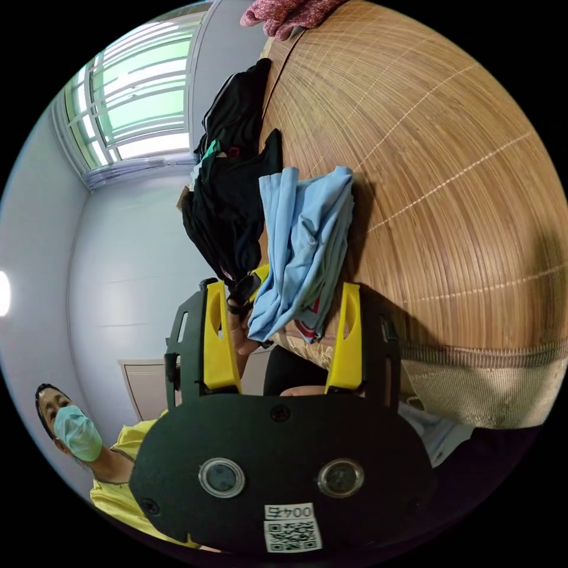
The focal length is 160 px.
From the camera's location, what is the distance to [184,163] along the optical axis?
87.46 inches

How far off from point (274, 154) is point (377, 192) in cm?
42.5

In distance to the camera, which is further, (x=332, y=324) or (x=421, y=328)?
(x=332, y=324)

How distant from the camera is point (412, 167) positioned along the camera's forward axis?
0.336 feet

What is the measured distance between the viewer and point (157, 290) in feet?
7.083

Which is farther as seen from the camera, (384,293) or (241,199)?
(241,199)

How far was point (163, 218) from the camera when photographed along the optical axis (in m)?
2.292

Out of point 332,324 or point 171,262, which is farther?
point 171,262

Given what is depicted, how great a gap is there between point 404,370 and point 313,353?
20.9cm

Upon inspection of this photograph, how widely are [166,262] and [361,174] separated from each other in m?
2.905

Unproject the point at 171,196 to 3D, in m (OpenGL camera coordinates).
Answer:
(-2.117, 1.713, -2.358)

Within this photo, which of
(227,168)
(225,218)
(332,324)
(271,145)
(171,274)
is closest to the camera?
(332,324)

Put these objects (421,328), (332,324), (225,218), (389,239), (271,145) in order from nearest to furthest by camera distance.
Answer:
(421,328), (389,239), (332,324), (271,145), (225,218)

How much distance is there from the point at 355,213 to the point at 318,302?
0.434ft

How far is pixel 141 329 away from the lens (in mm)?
2004

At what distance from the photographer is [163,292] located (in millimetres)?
2176

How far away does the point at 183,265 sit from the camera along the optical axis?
2.300 meters

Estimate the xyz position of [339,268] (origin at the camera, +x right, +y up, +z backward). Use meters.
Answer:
(0.073, 0.025, -0.211)

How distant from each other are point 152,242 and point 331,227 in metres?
3.167

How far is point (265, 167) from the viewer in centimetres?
48.9

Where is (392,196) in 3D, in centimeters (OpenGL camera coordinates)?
(11.2, 9.5, -13.5)

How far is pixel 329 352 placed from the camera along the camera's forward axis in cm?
26.9

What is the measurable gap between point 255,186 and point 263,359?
2.346m
